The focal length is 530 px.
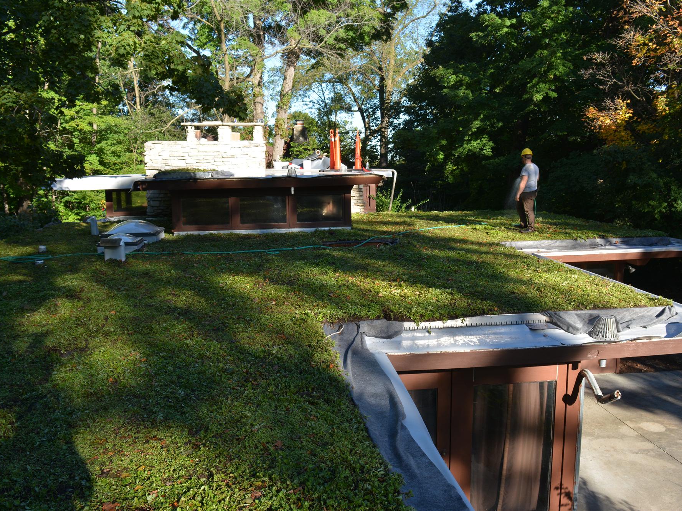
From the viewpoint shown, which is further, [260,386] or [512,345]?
[512,345]

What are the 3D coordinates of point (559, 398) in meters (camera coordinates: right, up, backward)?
(2.62, -1.71, -6.28)

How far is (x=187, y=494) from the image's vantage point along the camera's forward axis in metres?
3.10

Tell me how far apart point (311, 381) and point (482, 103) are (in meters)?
20.9

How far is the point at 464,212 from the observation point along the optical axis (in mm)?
18615

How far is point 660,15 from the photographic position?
1522 cm

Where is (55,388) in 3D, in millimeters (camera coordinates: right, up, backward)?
(-2399, -1118, -4483)

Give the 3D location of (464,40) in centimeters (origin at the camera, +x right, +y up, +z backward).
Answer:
(602, 1050, -2559)

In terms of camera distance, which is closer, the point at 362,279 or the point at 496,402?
the point at 496,402

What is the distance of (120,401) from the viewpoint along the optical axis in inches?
167

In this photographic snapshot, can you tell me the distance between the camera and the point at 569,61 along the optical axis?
20722mm

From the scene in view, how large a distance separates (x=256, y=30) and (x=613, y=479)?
2424 cm

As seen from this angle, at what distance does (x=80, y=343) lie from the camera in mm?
5492

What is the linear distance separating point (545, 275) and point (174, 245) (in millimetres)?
7564

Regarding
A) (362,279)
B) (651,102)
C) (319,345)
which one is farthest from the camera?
(651,102)

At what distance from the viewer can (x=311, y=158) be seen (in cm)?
1987

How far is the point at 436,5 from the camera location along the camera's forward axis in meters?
33.5

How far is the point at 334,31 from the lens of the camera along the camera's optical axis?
23712 millimetres

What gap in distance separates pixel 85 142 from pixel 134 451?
27764 millimetres

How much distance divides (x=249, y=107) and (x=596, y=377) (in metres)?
22.8

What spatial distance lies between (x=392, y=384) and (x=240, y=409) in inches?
52.3

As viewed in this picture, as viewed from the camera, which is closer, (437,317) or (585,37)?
(437,317)

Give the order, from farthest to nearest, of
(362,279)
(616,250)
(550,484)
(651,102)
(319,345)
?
1. (651,102)
2. (616,250)
3. (362,279)
4. (550,484)
5. (319,345)
